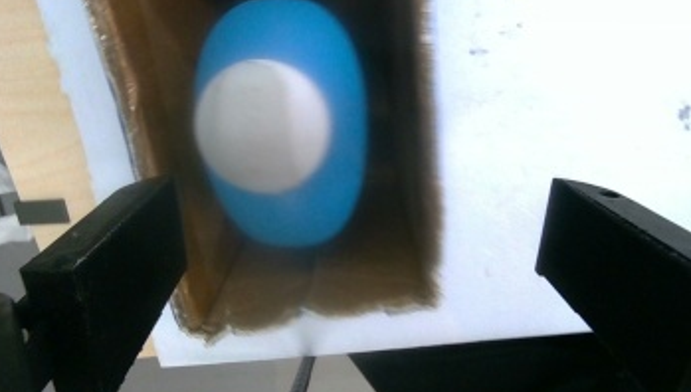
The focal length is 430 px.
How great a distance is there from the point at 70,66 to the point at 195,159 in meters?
0.186

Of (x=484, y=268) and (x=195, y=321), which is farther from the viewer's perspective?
(x=484, y=268)

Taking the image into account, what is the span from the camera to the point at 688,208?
12.30 inches

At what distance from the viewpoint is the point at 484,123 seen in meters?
0.293

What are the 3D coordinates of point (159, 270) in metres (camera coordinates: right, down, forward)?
(-0.039, 0.015, 0.088)

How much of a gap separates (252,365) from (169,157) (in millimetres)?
1116

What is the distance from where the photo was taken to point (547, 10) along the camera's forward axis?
0.270 m

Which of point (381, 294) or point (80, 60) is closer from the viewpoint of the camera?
point (381, 294)

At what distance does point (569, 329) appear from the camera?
0.347m

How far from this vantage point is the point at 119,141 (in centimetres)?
30.3

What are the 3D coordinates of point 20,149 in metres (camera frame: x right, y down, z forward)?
(-0.258, -0.037, 0.323)

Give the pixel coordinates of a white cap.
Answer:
(264, 123)

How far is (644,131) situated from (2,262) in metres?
1.388

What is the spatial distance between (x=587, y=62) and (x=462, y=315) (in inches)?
7.86

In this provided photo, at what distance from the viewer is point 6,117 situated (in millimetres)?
314

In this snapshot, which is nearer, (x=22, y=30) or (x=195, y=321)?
(x=195, y=321)

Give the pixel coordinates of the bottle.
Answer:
(296, 208)

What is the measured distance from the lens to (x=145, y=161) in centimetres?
14.0

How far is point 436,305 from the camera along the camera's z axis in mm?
340
